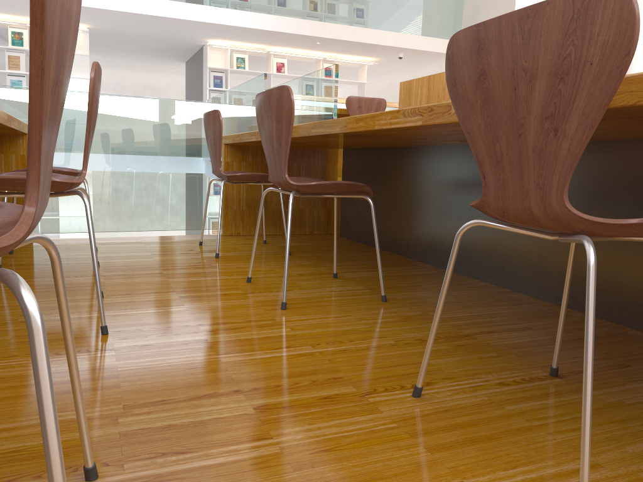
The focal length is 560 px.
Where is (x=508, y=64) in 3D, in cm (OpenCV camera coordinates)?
(29, -27, 85)

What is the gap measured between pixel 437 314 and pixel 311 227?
2594 millimetres

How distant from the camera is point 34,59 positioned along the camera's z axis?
0.40 m

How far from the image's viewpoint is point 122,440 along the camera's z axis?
904 millimetres

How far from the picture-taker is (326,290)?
6.64 ft

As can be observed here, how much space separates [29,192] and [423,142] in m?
1.94

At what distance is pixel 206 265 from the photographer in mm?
2443

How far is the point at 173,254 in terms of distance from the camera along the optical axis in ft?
8.82

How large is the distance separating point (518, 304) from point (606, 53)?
4.37ft

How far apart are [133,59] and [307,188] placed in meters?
10.2

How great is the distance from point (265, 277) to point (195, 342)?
0.83m

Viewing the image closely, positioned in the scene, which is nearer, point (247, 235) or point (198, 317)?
point (198, 317)

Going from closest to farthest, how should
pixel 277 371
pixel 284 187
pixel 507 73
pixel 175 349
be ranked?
pixel 507 73, pixel 277 371, pixel 175 349, pixel 284 187

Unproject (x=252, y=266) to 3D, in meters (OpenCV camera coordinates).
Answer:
(-0.26, 0.10, 2.10)

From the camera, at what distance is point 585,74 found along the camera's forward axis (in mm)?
736

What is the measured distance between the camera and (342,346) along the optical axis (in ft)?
4.63

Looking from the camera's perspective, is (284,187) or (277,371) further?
(284,187)

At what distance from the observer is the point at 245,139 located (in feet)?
9.46

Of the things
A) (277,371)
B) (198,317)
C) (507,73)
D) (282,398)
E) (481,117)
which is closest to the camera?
(507,73)

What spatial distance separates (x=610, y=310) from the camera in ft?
5.67

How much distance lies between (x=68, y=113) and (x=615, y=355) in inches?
110

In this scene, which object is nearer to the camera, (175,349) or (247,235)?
(175,349)

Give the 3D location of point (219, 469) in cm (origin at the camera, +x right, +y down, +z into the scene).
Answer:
(-15, 34, 83)
